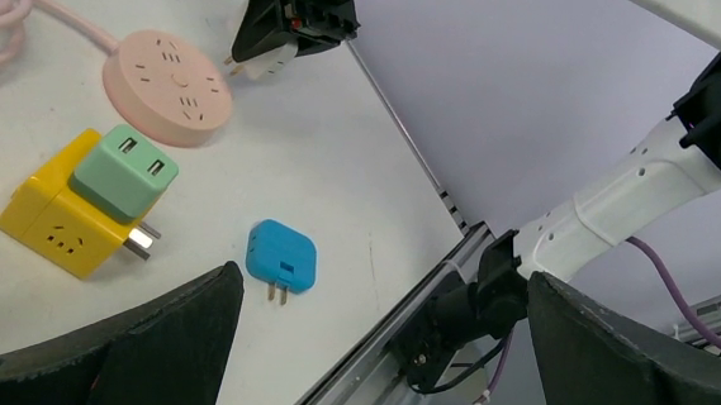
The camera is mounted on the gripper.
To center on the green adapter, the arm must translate left.
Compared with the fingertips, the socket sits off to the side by 19.3cm to the left.
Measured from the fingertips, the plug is 33.8cm away.
